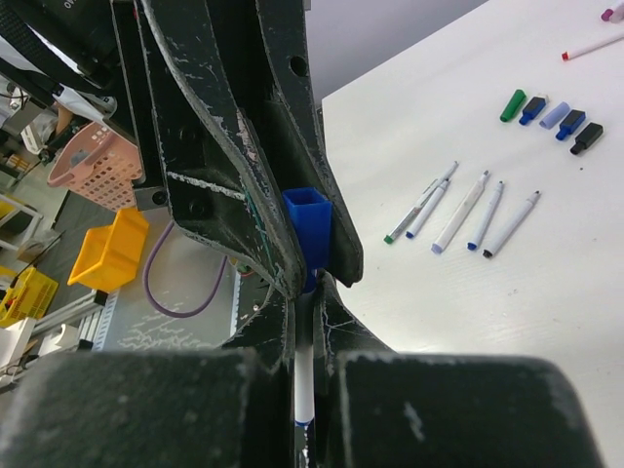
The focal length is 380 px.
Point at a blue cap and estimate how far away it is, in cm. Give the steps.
Pixel: (553, 117)
Edges: (542, 127), (567, 105)
Span in the image = √((567 − 542)² + (127 − 105)²) = 33 px
Physical span ≈ 3.4 cm
Distance = focal length × physical span ÷ span in the image = 380 × 3.4 ÷ 33 = 39.2 cm
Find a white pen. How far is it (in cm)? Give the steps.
Pixel: (460, 214)
Edges: (435, 252), (488, 173)
Span in the image = √((488 − 435)² + (252 − 173)²) = 95 px
Physical span ≈ 11.1 cm
Distance = focal length × physical span ÷ span in the image = 380 × 11.1 ÷ 95 = 44.4 cm
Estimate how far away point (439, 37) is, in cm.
60.0
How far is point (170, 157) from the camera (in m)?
0.144
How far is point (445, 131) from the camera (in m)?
0.498
